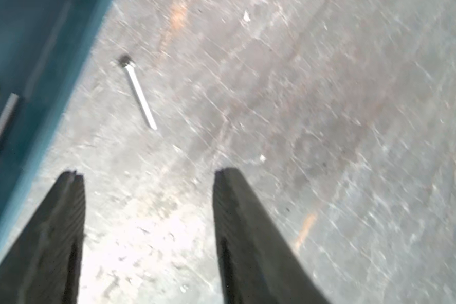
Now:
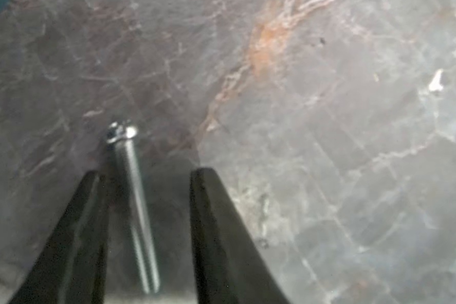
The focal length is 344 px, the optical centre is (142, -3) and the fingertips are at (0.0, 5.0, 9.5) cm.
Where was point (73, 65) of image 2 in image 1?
[100, 44]
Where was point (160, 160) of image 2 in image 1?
[145, 75]
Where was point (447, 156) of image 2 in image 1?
[256, 45]
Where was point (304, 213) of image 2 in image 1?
[207, 82]
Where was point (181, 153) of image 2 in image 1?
[153, 70]
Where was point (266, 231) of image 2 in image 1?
[194, 94]
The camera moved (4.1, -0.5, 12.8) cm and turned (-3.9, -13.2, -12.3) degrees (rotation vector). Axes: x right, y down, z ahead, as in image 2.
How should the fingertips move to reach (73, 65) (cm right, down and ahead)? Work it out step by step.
Same point in image 1: (100, 44)
Lens distortion: small
Corrected for the turn = (100, 44) rotated by (3.9, 13.2, 12.3) degrees = (173, 19)
Shift in x = 173 - 73 = 100 px
Pixels from centre = 173 - 142 = 31 px
Depth = (focal length · move right - pixels from centre · move ahead) / shift = (344 · 4.1 - 31 · 12.8) / 100 = (1410.4 - 396.8) / 100 = 1013.6 / 100 = 10.1 cm
Right of the camera = (x - centre x) · depth / focal length = (73 - 142) · 10.1 / 344 = -2.0 cm
Down from the camera = (y - centre y) · depth / focal length = (65 - (-3)) · 10.1 / 344 = 2.0 cm
From the fingertips = (right, down, depth) - fingertips = (-2.0, 2.0, 10.1) - (0.0, 5.0, 9.5) = (-2.0, -3.0, 0.6) cm
Between the fingers? no
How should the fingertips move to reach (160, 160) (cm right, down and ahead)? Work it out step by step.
Same point in image 1: (145, 75)
Lens distortion: small
Corrected for the turn = (145, 75) rotated by (3.9, 13.2, 12.3) degrees = (210, 60)
Shift in y = 60 - 160 = -100 px
Pixels from centre = 60 - (-3) = 63 px
Depth = (focal length · move down - pixels from centre · move ahead) / shift = (344 · (-0.5) - 63 · 12.8) / (-100) = (-172 - 806.4) / (-100) = -978.4 / (-100) = 9.8 cm
Right of the camera ≈ 0.5 cm
Down from the camera ≈ 4.3 cm
From the fingertips = (right, down, depth) - fingertips = (0.5, 4.3, 9.8) - (0.0, 5.0, 9.5) = (0.5, -0.7, 0.3) cm
Between the fingers? maybe
